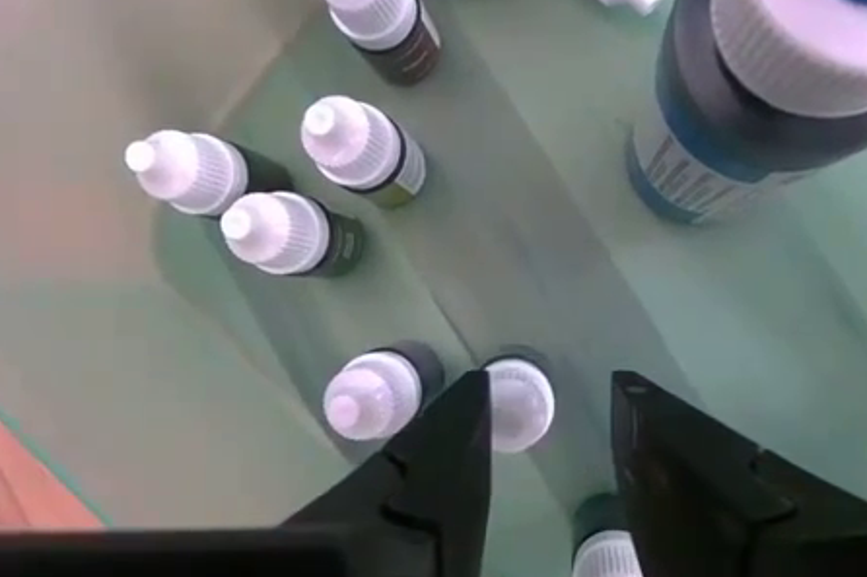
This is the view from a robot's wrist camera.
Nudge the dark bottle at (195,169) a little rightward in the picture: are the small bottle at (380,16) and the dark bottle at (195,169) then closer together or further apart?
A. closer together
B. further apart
A
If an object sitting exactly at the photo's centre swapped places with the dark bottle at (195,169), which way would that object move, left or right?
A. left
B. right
A
